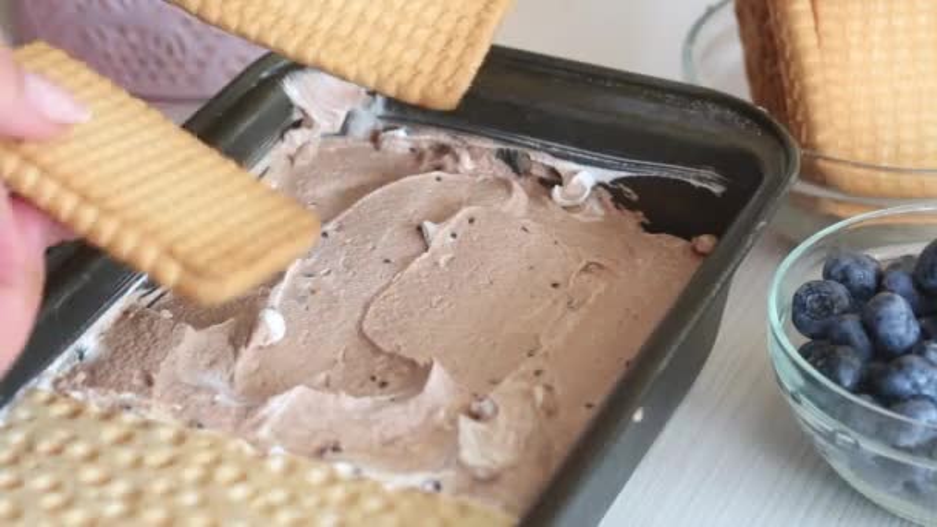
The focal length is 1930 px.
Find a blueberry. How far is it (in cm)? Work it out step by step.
Position in the image: (819, 307)
Edge pixels: (795, 327), (843, 285)
Size in the image = √((843 − 795)² + (327 − 285)²) = 64 px
Physical size ≈ 1.5 cm
Depth = focal length × physical size ÷ size in the image = 1930 × 1.5 ÷ 64 = 45.2 cm
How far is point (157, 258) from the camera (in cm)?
41.8
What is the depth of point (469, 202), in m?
0.51
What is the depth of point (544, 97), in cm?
51.8
